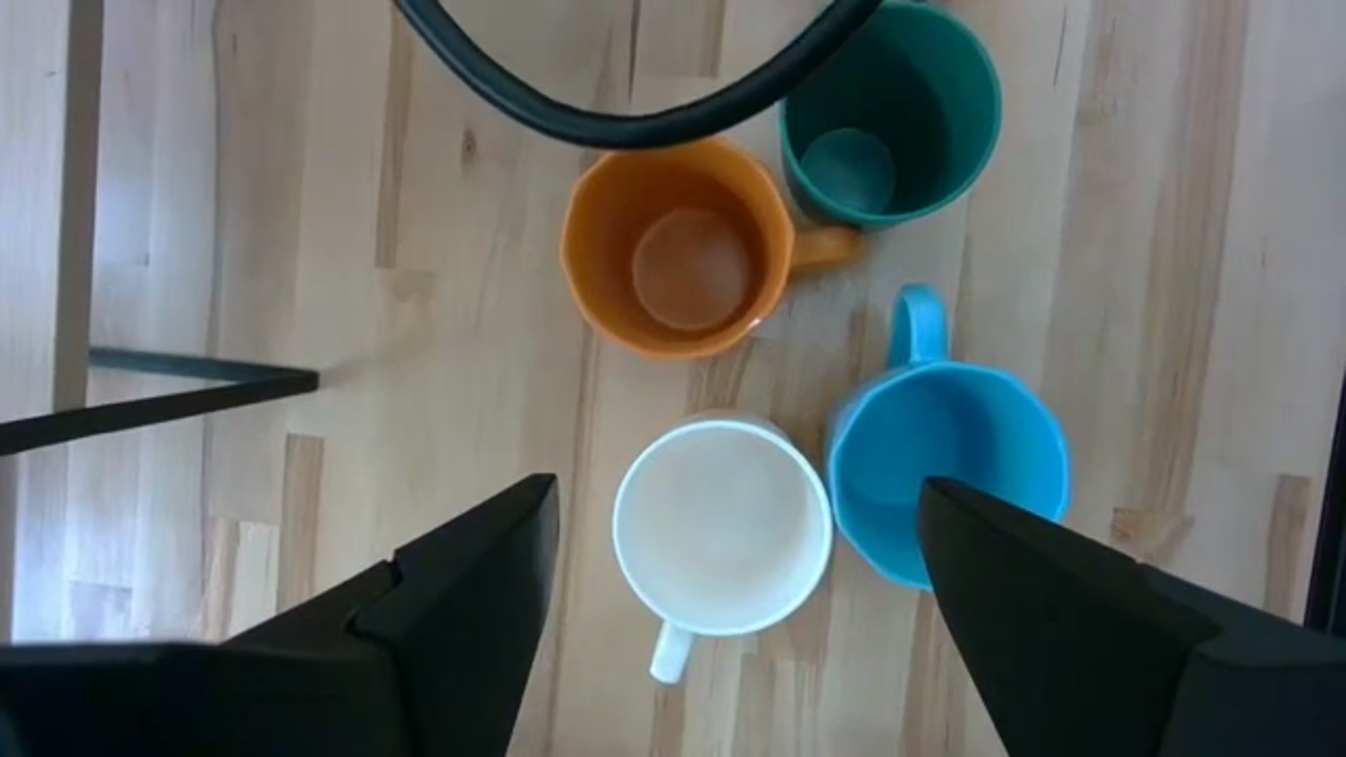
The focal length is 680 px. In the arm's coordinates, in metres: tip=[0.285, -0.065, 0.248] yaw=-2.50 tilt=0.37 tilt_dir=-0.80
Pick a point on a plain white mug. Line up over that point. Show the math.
Plain white mug: pixel (722, 524)
Where the gripper would land: (727, 440)
Error right in the picture ~ -0.002 m
Error up in the picture ~ -0.045 m
Picture right, in the arm's axes = (cos(yaw), sin(yaw)) = (cos(-2.50), sin(-2.50)) = (-0.801, -0.598)
Picture up, in the arm's axes = (-sin(yaw), cos(yaw)) = (0.598, -0.801)
Move = error right * picture right + error up * picture up = -0.002 * (-0.801, -0.598) + (-0.045) * (0.598, -0.801) = (-0.025, 0.037) m
New position = tip + move = (0.285, -0.065) + (-0.025, 0.037) = (0.260, -0.028) m
Distance to move = sqrt((-0.025)**2 + 0.037**2) = 0.045 m
Lined up before moving (within 0.02 m)? 0.045 >= 0.02, so no
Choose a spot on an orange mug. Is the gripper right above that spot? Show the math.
Orange mug: pixel (674, 251)
Where the gripper would land: (727, 440)
Error right in the picture ~ -0.025 m
Error up in the picture ~ 0.091 m
Picture right, in the arm's axes = (cos(yaw), sin(yaw)) = (cos(-2.50), sin(-2.50)) = (-0.801, -0.598)
Picture up, in the arm's axes = (-sin(yaw), cos(yaw)) = (0.598, -0.801)
Move = error right * picture right + error up * picture up = -0.025 * (-0.801, -0.598) + 0.091 * (0.598, -0.801) = (0.074, -0.058) m
New position = tip + move = (0.285, -0.065) + (0.074, -0.058) = (0.359, -0.123) m
Distance to move = sqrt(0.074**2 + (-0.058)**2) = 0.094 m
Lined up (within 0.02 m)? 0.094 >= 0.02, so no
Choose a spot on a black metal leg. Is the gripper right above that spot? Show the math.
Black metal leg: pixel (171, 406)
Where the gripper would land: (727, 440)
Error right in the picture ~ -0.226 m
Error up in the picture ~ 0.014 m
Picture right, in the arm's axes = (cos(yaw), sin(yaw)) = (cos(-2.50), sin(-2.50)) = (-0.801, -0.598)
Picture up, in the arm's axes = (-sin(yaw), cos(yaw)) = (0.598, -0.801)
Move = error right * picture right + error up * picture up = -0.226 * (-0.801, -0.598) + 0.014 * (0.598, -0.801) = (0.189, 0.124) m
New position = tip + move = (0.285, -0.065) + (0.189, 0.124) = (0.474, 0.059) m
Distance to move = sqrt(0.189**2 + 0.124**2) = 0.226 m
Lined up (within 0.02 m)? 0.226 >= 0.02, so no
